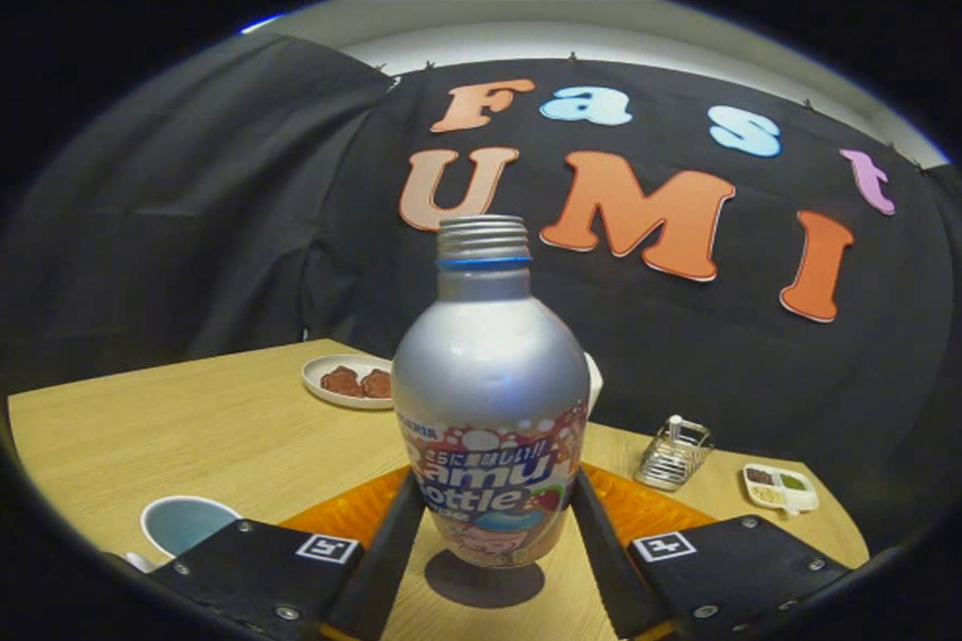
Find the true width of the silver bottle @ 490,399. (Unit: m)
0.06 m
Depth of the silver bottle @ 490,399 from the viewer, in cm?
9 cm
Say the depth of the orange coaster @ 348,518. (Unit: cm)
10 cm
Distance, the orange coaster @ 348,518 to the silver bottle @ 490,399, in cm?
7 cm
